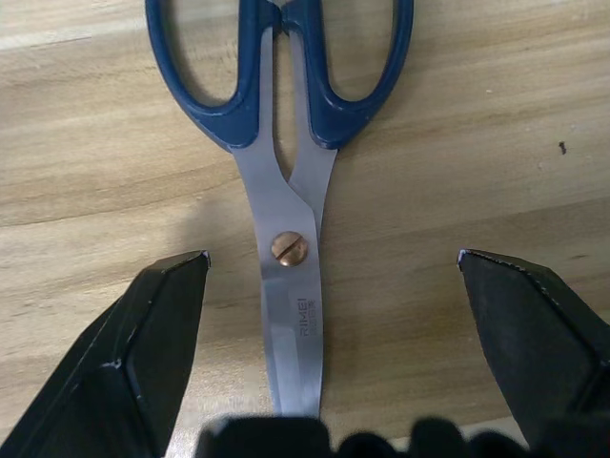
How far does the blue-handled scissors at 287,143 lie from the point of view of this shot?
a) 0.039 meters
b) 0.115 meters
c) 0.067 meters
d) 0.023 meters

b)

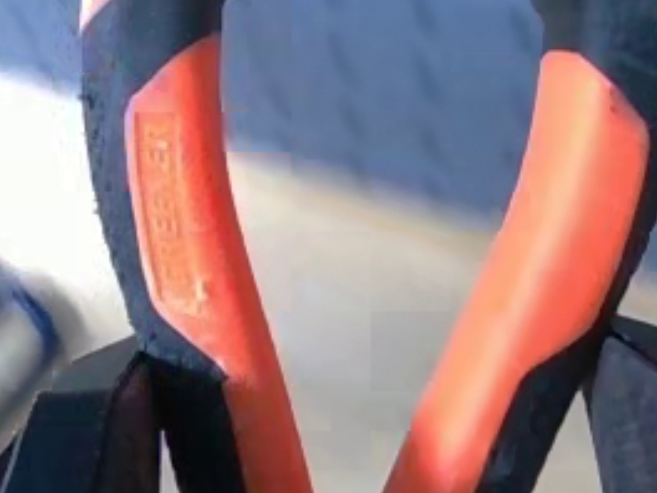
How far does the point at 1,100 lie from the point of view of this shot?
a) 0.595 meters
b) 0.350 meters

b)

